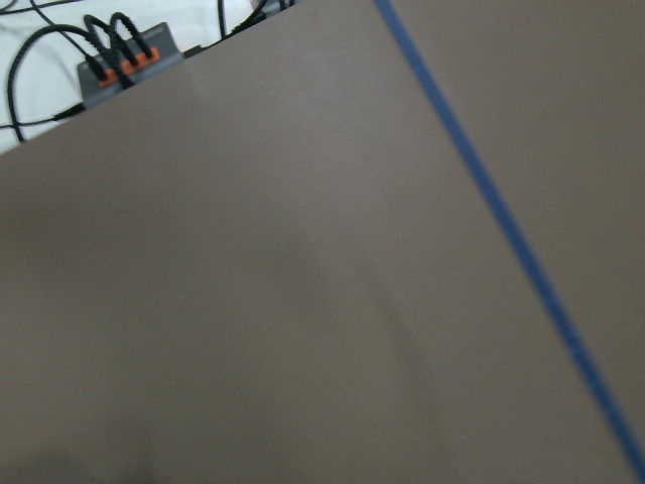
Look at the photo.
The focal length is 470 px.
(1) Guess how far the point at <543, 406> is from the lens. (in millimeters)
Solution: The distance from the camera to the point at <543, 406> is 267 millimeters.
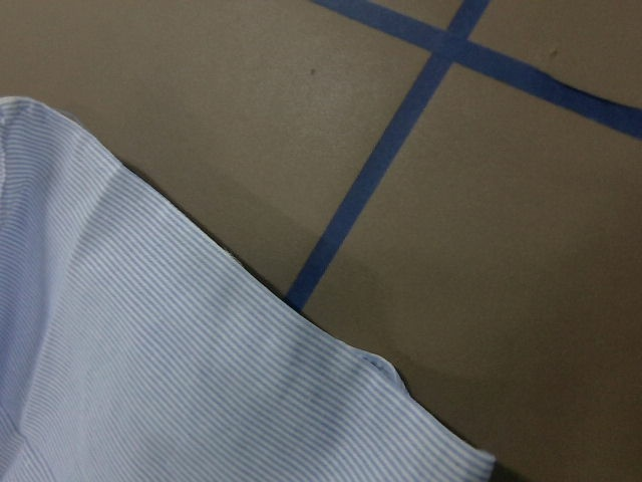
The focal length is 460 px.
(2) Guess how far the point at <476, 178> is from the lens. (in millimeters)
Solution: The distance from the camera to the point at <476, 178> is 181 millimeters.
